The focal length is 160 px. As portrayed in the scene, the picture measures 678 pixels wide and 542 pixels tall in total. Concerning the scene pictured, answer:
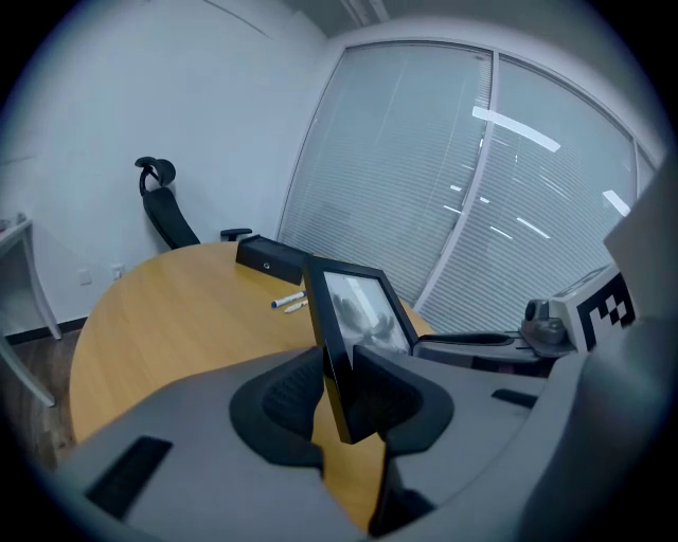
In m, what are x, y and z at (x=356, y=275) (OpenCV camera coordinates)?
(0.017, 0.007, 0.163)

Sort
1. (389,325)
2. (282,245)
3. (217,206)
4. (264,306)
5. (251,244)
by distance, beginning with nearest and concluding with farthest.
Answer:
(389,325)
(264,306)
(251,244)
(282,245)
(217,206)

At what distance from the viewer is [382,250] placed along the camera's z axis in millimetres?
865

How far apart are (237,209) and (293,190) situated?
0.50 meters

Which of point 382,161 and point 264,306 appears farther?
point 382,161

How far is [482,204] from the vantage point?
0.57m

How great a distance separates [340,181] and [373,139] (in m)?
0.33

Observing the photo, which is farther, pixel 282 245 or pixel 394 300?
pixel 282 245

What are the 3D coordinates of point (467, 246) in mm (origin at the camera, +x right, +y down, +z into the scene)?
(609, -108, 639)

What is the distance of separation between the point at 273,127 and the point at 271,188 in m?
0.52

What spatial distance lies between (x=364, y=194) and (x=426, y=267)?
0.53 metres

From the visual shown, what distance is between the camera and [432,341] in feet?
0.41

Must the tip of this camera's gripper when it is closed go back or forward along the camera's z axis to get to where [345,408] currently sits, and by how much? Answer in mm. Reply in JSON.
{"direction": "back", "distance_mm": 19}

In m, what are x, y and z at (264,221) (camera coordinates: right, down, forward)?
(-0.670, -0.420, 1.322)

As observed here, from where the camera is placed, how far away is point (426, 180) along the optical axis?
2.267 ft

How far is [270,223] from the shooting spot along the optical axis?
128.4cm

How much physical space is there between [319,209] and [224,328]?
36.57 inches

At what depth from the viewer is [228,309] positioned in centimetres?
33.3

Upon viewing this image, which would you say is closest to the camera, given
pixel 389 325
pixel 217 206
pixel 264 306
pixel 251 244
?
pixel 389 325

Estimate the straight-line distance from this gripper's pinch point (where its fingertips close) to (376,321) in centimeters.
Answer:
4.2

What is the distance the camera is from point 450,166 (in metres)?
0.62

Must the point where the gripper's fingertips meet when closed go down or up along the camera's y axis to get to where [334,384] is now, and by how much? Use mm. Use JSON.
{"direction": "down", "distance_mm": 29}

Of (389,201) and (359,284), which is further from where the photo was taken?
(389,201)

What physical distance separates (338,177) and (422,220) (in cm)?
57.4

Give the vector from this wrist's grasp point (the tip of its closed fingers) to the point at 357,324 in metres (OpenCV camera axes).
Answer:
(0.007, -0.005, 0.023)

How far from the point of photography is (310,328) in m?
0.38

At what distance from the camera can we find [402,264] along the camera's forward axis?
822 mm
